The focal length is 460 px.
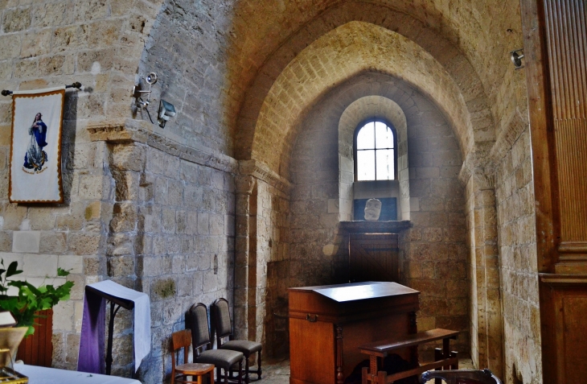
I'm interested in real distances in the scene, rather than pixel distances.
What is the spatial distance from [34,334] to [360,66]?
5.90 m

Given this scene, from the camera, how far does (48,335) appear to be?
4098 millimetres

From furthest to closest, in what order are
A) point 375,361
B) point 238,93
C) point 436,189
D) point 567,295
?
point 436,189 → point 238,93 → point 375,361 → point 567,295

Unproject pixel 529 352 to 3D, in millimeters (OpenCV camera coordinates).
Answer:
(1932, 1310, 3775)

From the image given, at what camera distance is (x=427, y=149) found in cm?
759

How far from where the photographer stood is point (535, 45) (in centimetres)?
223

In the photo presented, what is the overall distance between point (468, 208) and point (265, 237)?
2.98 m

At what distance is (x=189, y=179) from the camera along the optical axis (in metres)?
5.20

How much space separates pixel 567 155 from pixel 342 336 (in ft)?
9.21

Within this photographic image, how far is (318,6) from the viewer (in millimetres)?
6020

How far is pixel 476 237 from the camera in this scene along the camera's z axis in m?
5.66

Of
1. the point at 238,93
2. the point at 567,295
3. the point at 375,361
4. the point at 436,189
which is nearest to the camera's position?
the point at 567,295

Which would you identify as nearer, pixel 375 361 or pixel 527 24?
pixel 527 24

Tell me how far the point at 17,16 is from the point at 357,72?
4981mm

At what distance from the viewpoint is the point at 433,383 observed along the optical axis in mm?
5480

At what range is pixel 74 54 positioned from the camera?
14.4 ft

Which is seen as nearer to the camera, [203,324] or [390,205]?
[203,324]

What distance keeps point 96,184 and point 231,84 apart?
250 centimetres

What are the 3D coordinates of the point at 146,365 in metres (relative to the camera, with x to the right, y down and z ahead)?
(-1.37, 1.61, 4.29)

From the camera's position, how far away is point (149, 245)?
441cm

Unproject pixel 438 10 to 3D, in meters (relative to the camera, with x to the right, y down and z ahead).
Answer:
(1.65, -2.05, 5.23)

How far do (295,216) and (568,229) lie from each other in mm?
6103

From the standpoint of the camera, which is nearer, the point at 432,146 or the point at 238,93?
the point at 238,93
